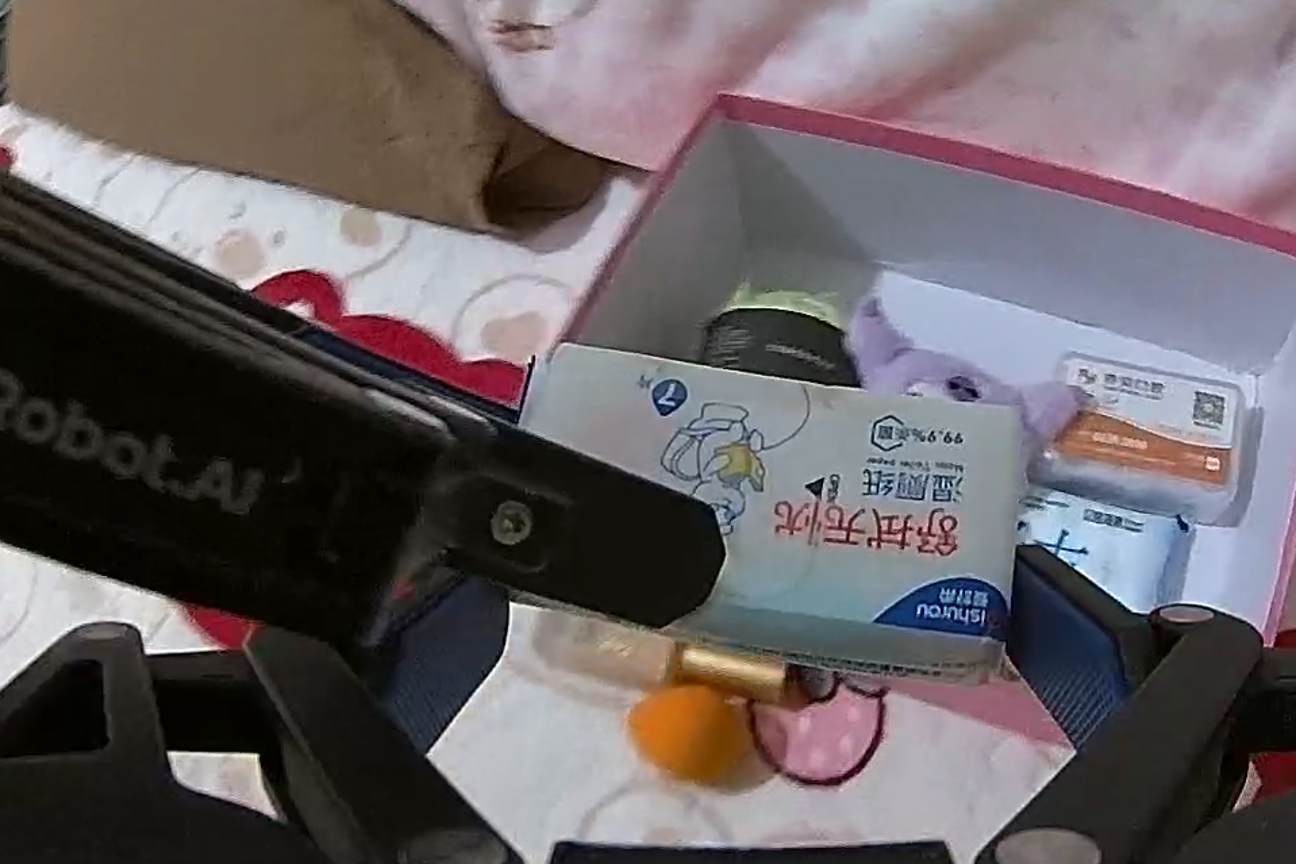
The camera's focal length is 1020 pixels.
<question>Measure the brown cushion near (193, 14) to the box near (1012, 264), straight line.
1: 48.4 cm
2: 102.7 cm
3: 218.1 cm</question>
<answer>1: 48.4 cm</answer>
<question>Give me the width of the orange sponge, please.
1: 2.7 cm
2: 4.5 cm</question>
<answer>2: 4.5 cm</answer>
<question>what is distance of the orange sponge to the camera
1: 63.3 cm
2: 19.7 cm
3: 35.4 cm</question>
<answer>3: 35.4 cm</answer>
